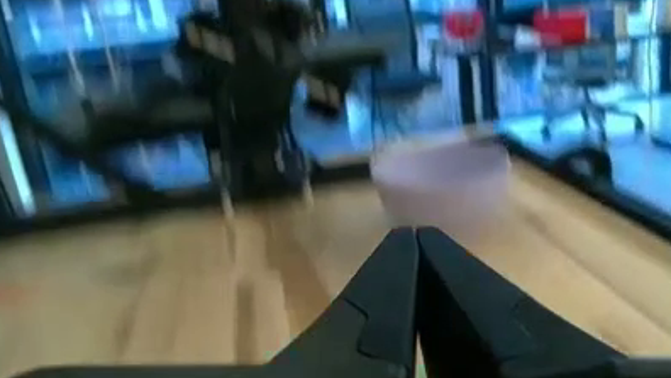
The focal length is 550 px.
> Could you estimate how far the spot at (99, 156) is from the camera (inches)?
29.1 inches
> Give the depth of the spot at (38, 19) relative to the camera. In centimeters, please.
320.5 centimeters
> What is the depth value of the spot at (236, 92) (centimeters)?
70.3 centimeters
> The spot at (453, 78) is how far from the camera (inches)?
127.9 inches
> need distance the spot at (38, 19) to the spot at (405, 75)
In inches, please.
85.9 inches
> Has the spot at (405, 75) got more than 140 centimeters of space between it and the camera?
yep
